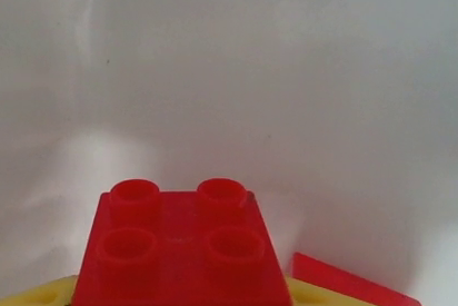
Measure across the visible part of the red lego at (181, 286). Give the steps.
Real size: about 3.3 cm
Edges: (76, 286), (286, 286)
Size in pixels = 286 - 76 = 210 px
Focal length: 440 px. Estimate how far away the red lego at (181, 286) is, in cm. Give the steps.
Depth = focal length * real size / size in pixels = 440 * 3.3 / 210 = 6.9 cm
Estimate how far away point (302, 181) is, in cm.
11.5
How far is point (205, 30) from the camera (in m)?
0.116
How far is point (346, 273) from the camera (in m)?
0.113
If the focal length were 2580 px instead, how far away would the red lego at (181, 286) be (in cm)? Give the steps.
Depth = focal length * real size / size in pixels = 2580 * 3.3 / 210 = 40.5 cm
